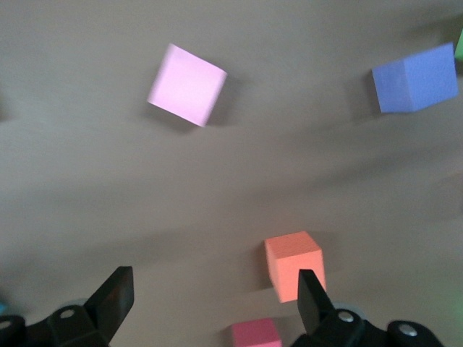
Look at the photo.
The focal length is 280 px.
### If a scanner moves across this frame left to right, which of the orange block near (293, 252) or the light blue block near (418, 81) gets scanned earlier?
The orange block.

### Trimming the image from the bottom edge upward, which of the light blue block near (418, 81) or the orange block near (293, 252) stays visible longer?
The light blue block.

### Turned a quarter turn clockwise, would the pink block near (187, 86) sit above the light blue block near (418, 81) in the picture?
Yes.

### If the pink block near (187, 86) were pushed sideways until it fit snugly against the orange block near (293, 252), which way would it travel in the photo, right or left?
Right.

